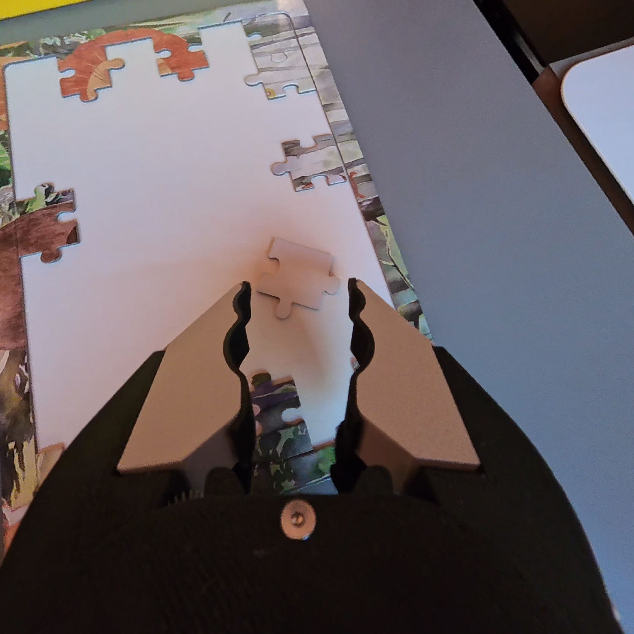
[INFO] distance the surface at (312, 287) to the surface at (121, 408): 10.8 centimetres
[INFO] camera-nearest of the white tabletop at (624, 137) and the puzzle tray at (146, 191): The puzzle tray
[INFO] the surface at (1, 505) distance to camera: 13.2 centimetres
